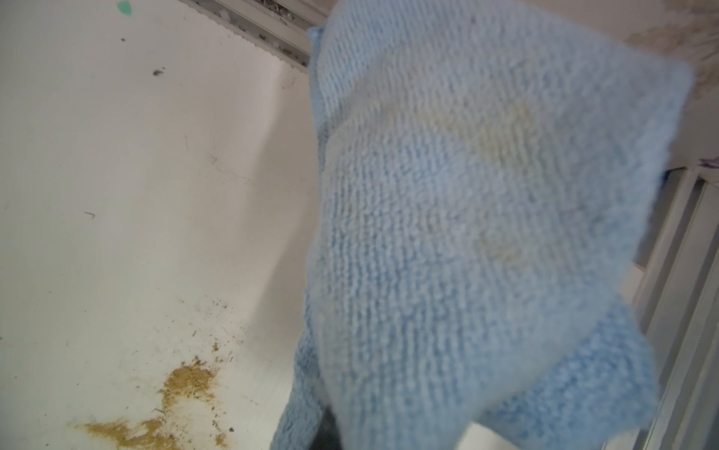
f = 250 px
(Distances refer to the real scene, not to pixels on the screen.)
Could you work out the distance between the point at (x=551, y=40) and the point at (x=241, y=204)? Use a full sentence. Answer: Measured point to point, the point at (x=551, y=40) and the point at (x=241, y=204) are 6.4 inches apart.
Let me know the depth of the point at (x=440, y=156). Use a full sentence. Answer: Relative to the camera, the point at (x=440, y=156) sits at a depth of 2.4 inches.
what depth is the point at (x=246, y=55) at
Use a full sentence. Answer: In this image, the depth of the point at (x=246, y=55) is roughly 6.6 inches.
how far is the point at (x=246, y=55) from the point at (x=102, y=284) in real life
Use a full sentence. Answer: distance from the point at (x=102, y=284) to the point at (x=246, y=55) is roughly 6.4 inches
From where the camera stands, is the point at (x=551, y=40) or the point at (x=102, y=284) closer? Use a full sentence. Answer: From the camera's viewpoint, the closer of the point at (x=551, y=40) and the point at (x=102, y=284) is the point at (x=551, y=40).
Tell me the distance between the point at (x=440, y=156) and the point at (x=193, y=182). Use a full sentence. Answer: The Euclidean distance from the point at (x=440, y=156) to the point at (x=193, y=182) measures 6.4 inches.
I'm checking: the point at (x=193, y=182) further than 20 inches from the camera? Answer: No.
